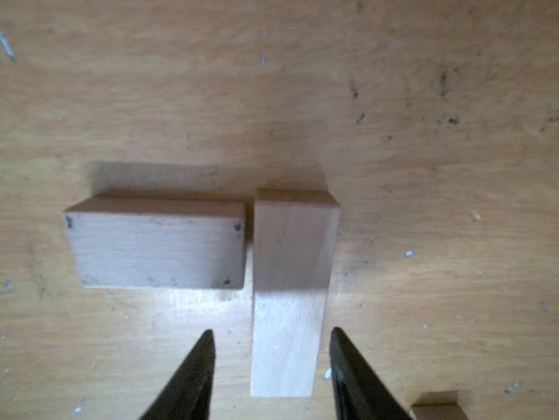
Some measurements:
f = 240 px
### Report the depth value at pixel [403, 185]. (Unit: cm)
I'd estimate 9.5 centimeters.

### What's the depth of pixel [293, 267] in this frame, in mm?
Approximately 86 millimeters.

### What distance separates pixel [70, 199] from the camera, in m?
About 0.085 meters.

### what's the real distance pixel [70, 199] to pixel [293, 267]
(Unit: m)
Estimated: 0.088 meters.

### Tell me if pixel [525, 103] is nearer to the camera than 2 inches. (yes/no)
No

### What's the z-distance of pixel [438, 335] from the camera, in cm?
The camera is 12.4 centimeters from pixel [438, 335].

